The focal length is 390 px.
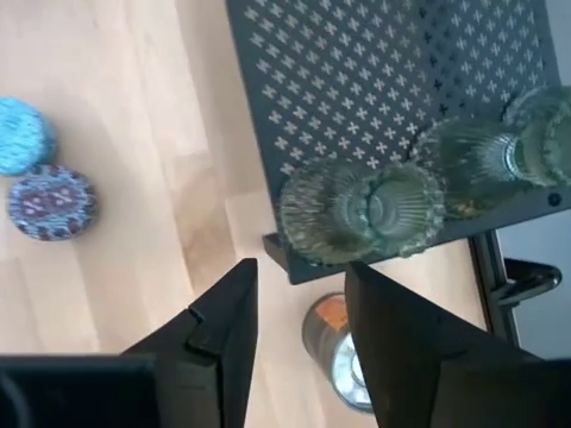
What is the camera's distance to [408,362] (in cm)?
7.0

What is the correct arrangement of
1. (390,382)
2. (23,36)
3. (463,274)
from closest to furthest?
(390,382), (23,36), (463,274)

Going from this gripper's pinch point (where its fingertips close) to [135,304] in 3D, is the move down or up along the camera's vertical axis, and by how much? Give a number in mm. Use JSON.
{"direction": "down", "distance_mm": 65}

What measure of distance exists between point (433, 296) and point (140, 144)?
1.083 ft

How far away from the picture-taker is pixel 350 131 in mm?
248

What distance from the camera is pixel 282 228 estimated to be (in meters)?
0.241

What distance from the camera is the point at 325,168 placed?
0.238m

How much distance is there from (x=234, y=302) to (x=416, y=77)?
0.230 meters

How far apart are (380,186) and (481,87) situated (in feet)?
0.481

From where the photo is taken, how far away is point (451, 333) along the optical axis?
6.7cm

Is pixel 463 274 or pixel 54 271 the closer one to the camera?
pixel 54 271

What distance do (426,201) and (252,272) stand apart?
3.81 inches

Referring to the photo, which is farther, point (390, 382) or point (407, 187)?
point (407, 187)

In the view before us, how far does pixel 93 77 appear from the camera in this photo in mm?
343

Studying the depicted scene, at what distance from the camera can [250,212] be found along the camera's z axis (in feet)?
1.222

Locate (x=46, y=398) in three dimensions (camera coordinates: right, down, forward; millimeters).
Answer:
(-21, 16, 33)

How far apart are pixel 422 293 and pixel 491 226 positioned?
159 millimetres

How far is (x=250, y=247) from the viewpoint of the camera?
0.373 metres

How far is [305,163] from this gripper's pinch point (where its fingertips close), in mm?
142

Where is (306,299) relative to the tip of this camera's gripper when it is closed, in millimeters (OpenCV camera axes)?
(14, 65, 275)

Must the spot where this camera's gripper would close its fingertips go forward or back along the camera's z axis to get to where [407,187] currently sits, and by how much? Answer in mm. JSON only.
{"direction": "forward", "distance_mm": 59}

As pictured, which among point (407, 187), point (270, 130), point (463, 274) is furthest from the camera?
point (463, 274)

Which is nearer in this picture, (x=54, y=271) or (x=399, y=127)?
(x=399, y=127)

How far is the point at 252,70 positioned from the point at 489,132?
14.4cm

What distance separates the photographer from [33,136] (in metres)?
0.298

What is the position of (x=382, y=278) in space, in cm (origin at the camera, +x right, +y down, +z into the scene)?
(2.3, 1.6, 9.4)

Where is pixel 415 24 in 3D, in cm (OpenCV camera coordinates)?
(8.5, -12.4, 25.6)
